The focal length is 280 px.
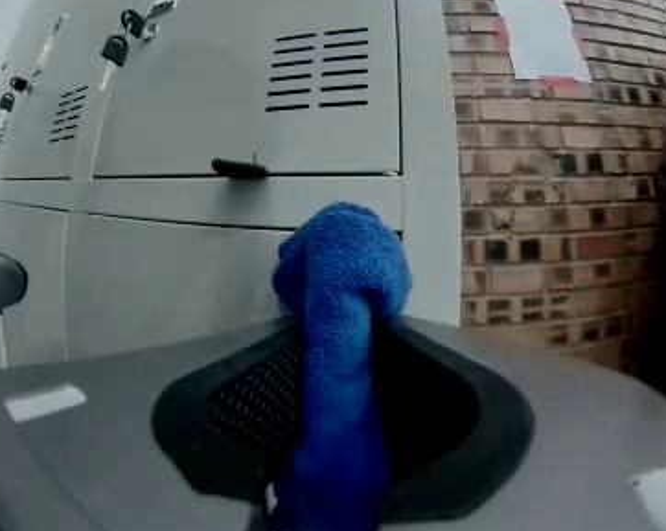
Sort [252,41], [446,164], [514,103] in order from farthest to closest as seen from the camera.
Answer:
[514,103] > [252,41] > [446,164]

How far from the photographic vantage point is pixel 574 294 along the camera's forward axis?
0.486m

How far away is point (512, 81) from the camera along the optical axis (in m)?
0.457

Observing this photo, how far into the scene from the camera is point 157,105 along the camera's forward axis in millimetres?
175

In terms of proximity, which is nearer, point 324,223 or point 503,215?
point 324,223

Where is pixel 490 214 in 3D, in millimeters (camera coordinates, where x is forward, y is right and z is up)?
(512, 321, 91)

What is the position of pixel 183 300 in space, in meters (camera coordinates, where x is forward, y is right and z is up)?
(0.177, -0.097, -0.026)

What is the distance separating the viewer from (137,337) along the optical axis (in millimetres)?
192

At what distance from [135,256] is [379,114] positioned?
19.6cm

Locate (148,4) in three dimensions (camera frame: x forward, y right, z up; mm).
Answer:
(177, -207, 253)

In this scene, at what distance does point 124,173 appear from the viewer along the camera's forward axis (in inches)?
7.34

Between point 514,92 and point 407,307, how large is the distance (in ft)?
2.043

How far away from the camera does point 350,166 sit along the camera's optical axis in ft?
0.473

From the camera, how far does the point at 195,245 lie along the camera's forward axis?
0.562 feet

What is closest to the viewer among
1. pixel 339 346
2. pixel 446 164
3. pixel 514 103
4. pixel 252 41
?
pixel 339 346

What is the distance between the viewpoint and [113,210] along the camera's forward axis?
191mm

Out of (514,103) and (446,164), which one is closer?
(446,164)

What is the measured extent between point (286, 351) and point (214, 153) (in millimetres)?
138

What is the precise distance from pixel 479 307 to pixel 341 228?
53.9 cm

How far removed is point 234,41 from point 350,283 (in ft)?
0.645

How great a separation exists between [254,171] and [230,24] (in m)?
0.143

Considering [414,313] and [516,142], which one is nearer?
[414,313]

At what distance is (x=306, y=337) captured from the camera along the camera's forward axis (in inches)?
3.80
